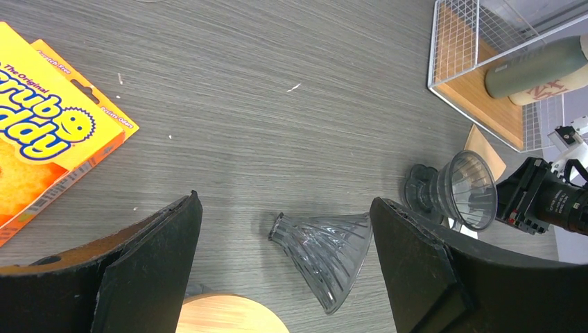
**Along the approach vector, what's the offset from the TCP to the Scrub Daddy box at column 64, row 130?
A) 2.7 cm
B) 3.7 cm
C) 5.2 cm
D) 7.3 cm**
D)

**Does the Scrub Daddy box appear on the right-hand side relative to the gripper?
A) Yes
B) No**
B)

